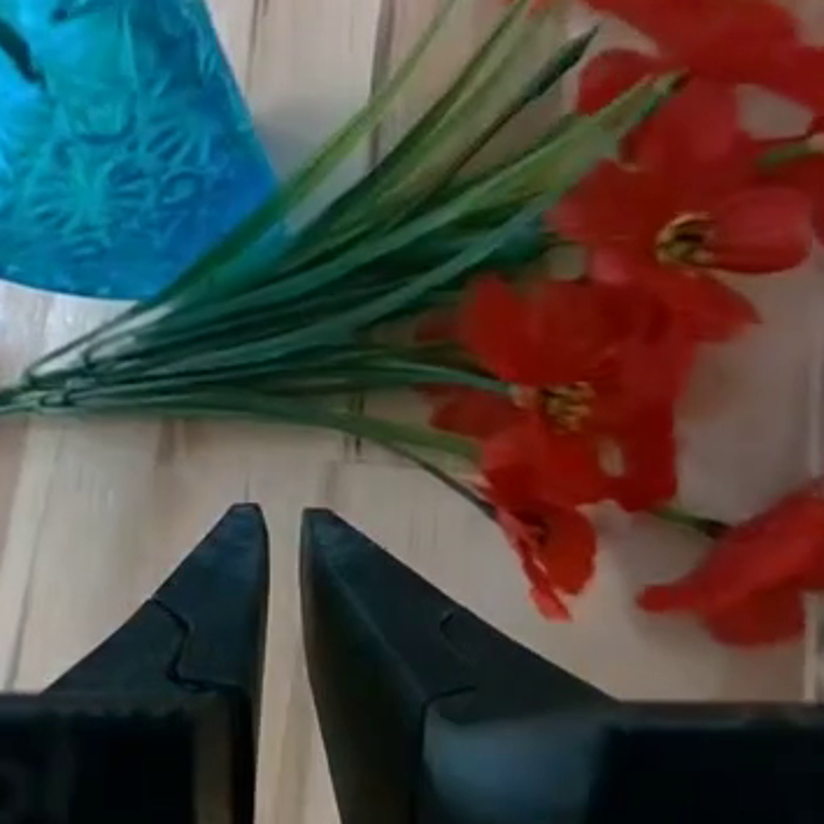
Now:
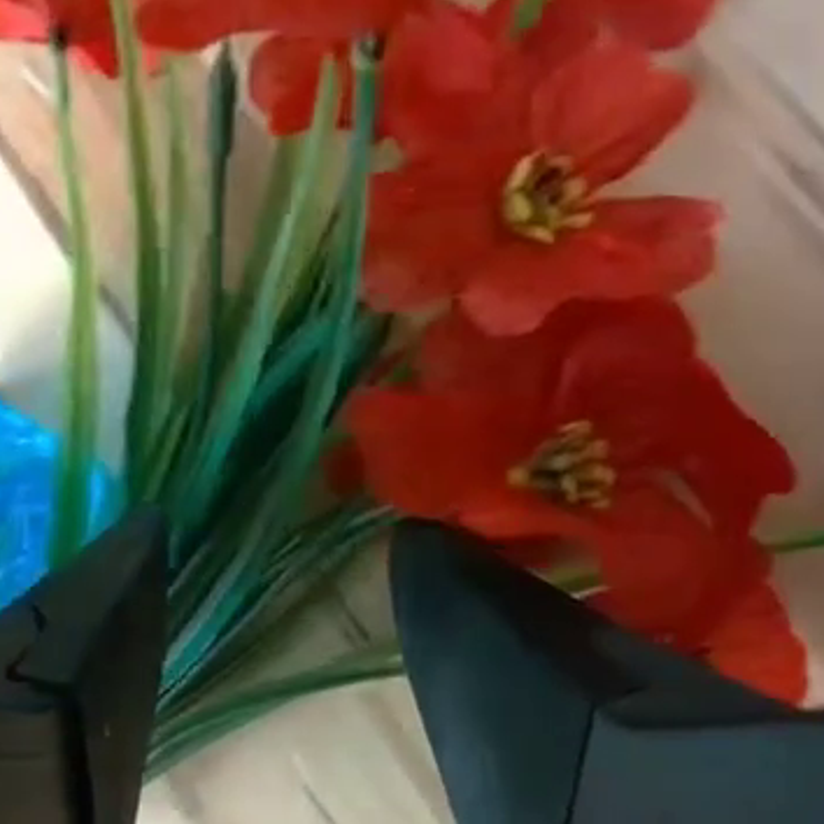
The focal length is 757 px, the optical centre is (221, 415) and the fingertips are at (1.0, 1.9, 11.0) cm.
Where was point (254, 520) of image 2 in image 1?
[341, 314]
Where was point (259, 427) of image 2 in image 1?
[409, 263]
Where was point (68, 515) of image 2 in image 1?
[235, 240]
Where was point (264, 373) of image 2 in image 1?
[432, 237]
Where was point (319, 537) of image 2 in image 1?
[380, 359]
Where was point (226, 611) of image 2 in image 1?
[268, 354]
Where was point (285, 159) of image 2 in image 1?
[564, 124]
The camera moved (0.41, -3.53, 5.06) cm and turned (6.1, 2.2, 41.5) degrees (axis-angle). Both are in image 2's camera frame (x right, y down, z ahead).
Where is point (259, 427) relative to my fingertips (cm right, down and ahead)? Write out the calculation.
Same point in image 1: (409, 263)
Lens distortion: small
Without the rotation = (409, 263) rotated by (-6.1, -2.2, -41.5) degrees = (261, 266)
Parallax in y = 266 - 427 = -161 px
Pixels from centre = 266 - 415 = -149 px
Depth = (focal length × move down - pixels from centre × move ahead) / parallax = (757 × (-3.53) - (-149) × 5.06) / (-161) = (-2672.21 - (-753.94)) / (-161) = -1918.27 / (-161) = 11.9 cm
Right of the camera = (x - centre x) × depth / focal length = (259 - 221) × 11.9 / 757 = 0.6 cm
Down from the camera = (y - centre y) × depth / focal length = (427 - 415) × 11.9 / 757 = 0.2 cm
Offset = (right, down, depth) - fingertips = (0.6, 0.2, 11.9) - (1.0, 1.9, 11.0) = (-0.4, -1.7, 0.9) cm
Between the fingers? maybe
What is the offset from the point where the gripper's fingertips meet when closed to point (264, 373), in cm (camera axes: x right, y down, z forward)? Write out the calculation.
Same point in image 1: (432, 237)
Lens distortion: small
Without the rotation = (432, 237) rotated by (-6.1, -2.2, -41.5) degrees = (261, 233)
Parallax in y = 233 - 373 = -140 px
Pixels from centre = 233 - 415 = -182 px
Depth = (focal length × move down - pixels from centre × move ahead) / parallax = (757 × (-3.53) - (-182) × 5.06) / (-140) = (-2672.21 - (-920.92)) / (-140) = -1751.29 / (-140) = 12.5 cm
Right of the camera = (x - centre x) × depth / focal length = (264 - 221) × 12.5 / 757 = 0.7 cm
Down from the camera = (y - centre y) × depth / focal length = (373 - 415) × 12.5 / 757 = -0.7 cm
Offset = (right, down, depth) - fingertips = (0.7, -0.7, 12.5) - (1.0, 1.9, 11.0) = (-0.3, -2.6, 1.5) cm
Between the fingers? no
